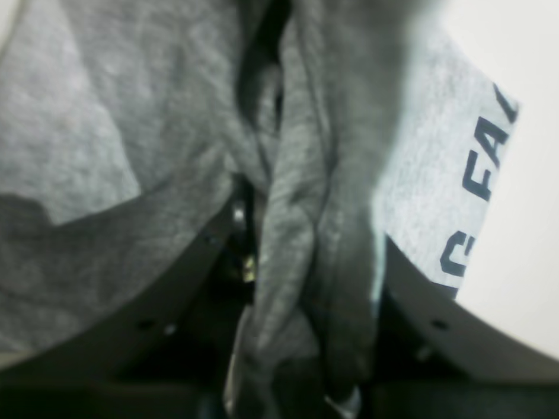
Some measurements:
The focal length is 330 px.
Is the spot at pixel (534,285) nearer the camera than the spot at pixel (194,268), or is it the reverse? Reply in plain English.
Between the spot at pixel (534,285) and the spot at pixel (194,268), the one more in the foreground is the spot at pixel (194,268).
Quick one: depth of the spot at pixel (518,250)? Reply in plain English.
In this image, the depth of the spot at pixel (518,250) is roughly 280 mm.
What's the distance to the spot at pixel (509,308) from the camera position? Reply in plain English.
Seen from the camera, the spot at pixel (509,308) lies at a depth of 303 mm.
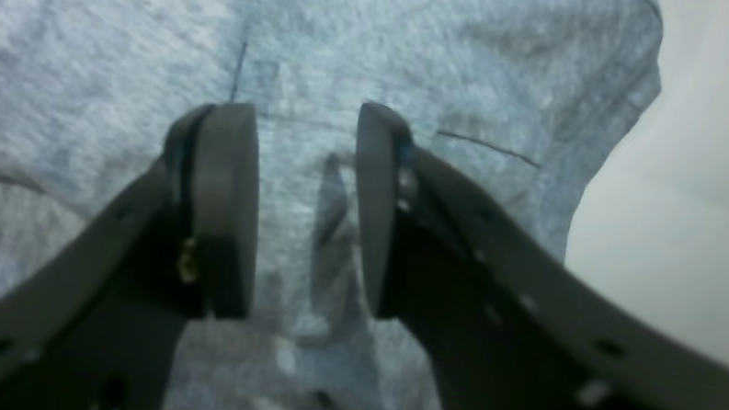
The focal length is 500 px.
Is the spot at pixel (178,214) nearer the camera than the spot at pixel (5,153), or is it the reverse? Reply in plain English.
Between the spot at pixel (178,214) and the spot at pixel (5,153), the one more in the foreground is the spot at pixel (178,214).
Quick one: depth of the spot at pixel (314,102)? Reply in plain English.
In this image, the depth of the spot at pixel (314,102) is roughly 171 mm.
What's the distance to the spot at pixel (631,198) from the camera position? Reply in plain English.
Seen from the camera, the spot at pixel (631,198) lies at a depth of 231 mm.
